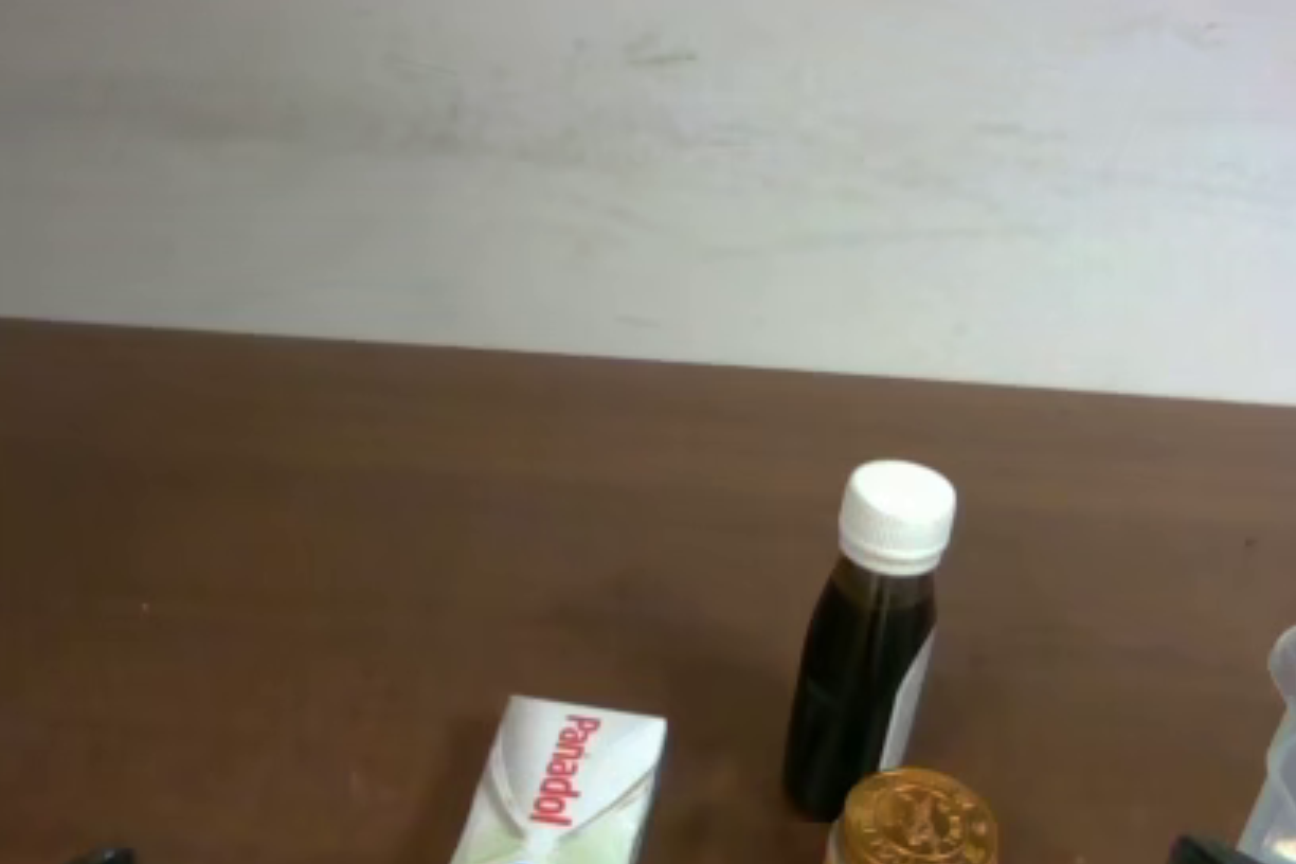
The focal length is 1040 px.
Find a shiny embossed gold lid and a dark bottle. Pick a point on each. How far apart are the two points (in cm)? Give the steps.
Shiny embossed gold lid: at (919, 833), depth ≈ 26.5 cm
Dark bottle: at (868, 643), depth ≈ 29.6 cm
Difference across the image ≈ 4.6 cm
Depth difference = 29.6 - 26.5 = 3.1 cm
Distance = sqrt(difference across the image^2 + depth difference^2) = sqrt(4.6^2 + 3.1^2) = 5.5 cm
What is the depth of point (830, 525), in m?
0.487
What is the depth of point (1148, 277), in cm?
59.1
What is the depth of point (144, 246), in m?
0.619
